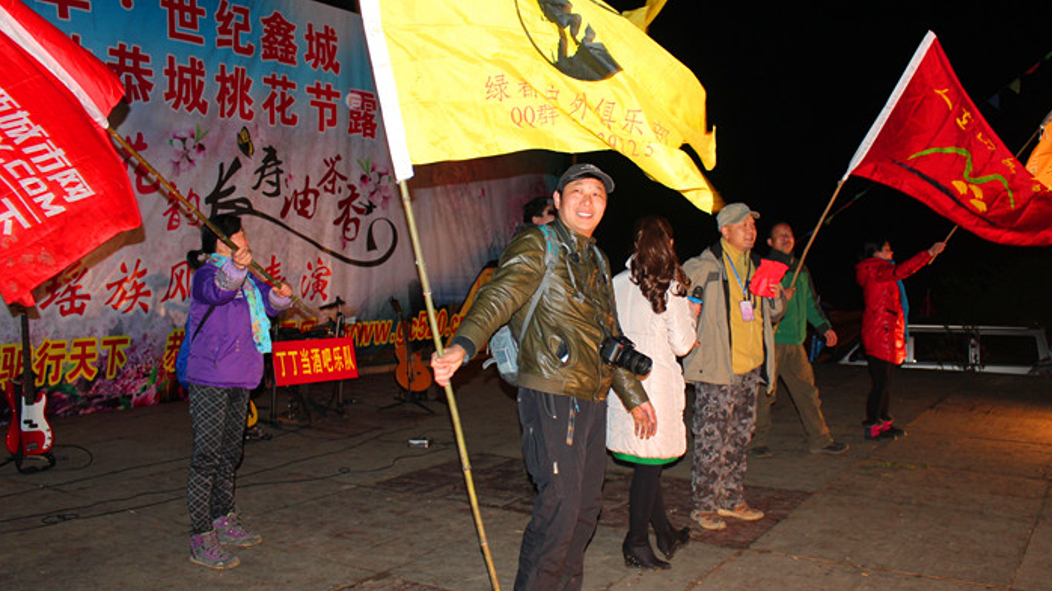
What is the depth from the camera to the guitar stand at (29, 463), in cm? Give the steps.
Edges: (9, 460), (55, 458)
Actual span across the view ≈ 38.9 cm
Span in the image = √((55 - 9)² + (460 - 458)²) = 46 px
Focal length ≈ 840 px
Distance from the camera = focal length × actual span / span in the image = 840 × 38.9 / 46 = 710.3 cm
